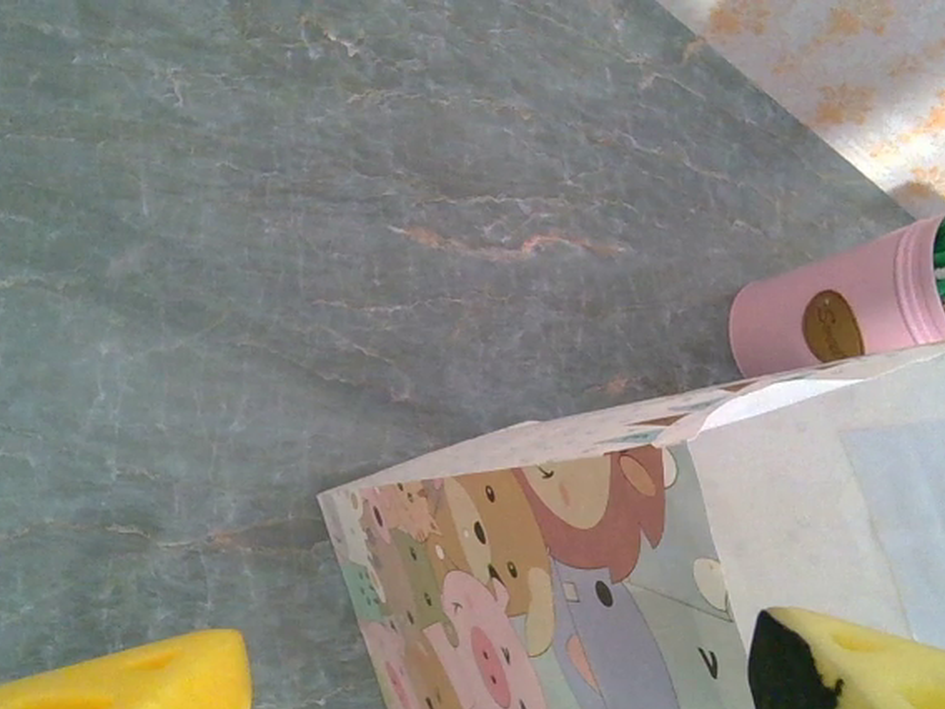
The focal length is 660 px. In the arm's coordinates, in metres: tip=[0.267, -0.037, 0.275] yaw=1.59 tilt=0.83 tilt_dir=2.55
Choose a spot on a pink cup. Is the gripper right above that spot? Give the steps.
Pink cup: pixel (860, 300)
Spot straight below the gripper: (218, 567)
Error right in the image ≈ 0.367 m
Error up in the image ≈ 0.161 m
Image right, in the arm's axes = (cos(yaw), sin(yaw)) = (cos(1.59), sin(1.59)) = (-0.019, 1.000)
Image up, in the arm's axes = (-sin(yaw), cos(yaw)) = (-1.000, -0.019)
Move = error right × image right + error up × image up = 0.367 × (-0.019, 1.000) + 0.161 × (-1.000, -0.019) = (-0.168, 0.364) m
Goal = tip + move = (0.267, -0.037) + (-0.168, 0.364) = (0.099, 0.327) m
Length of the move = √((-0.168)² + 0.364²) = 0.401 m
Lined up (within 0.02 m)? 0.401 ≥ 0.02, so no
